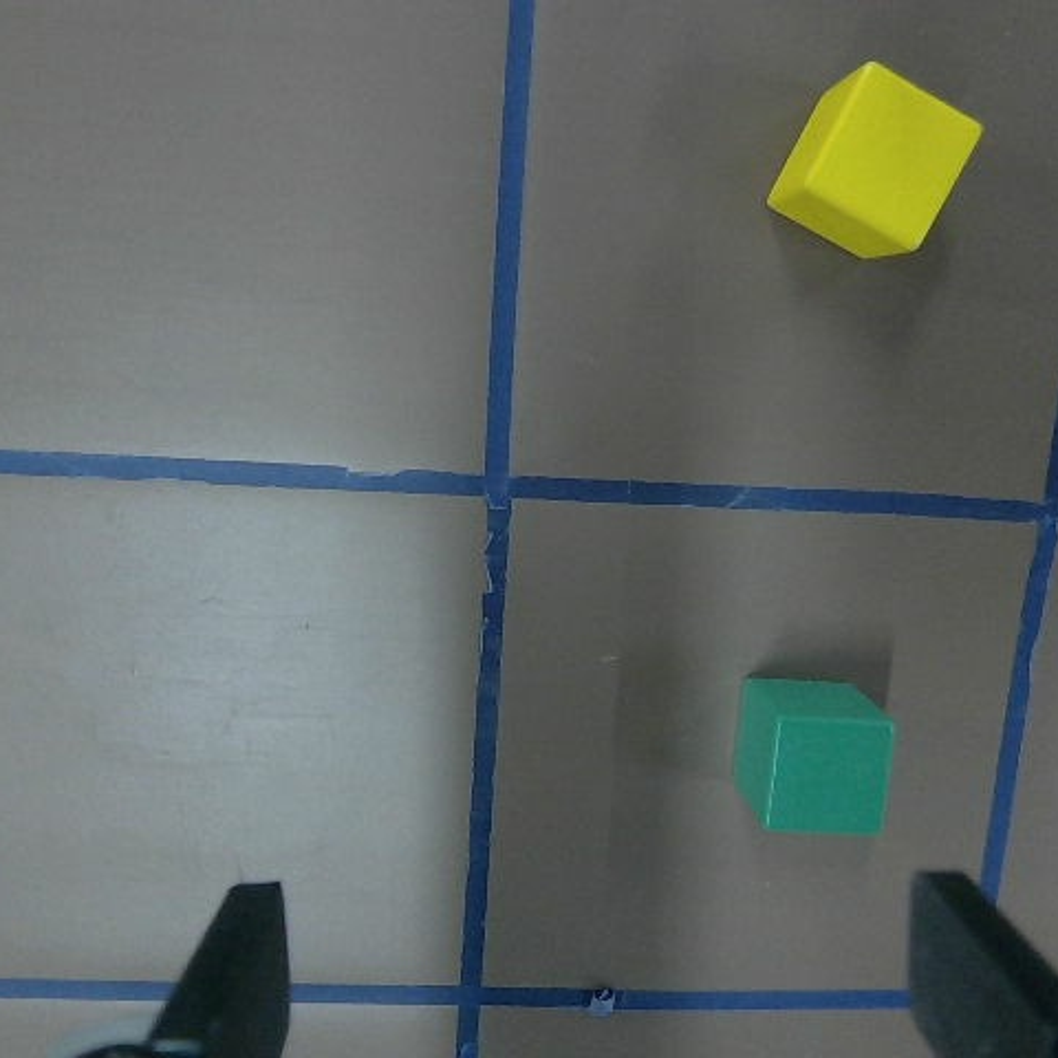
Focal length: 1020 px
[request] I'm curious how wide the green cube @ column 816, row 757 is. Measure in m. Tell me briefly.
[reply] About 0.066 m.
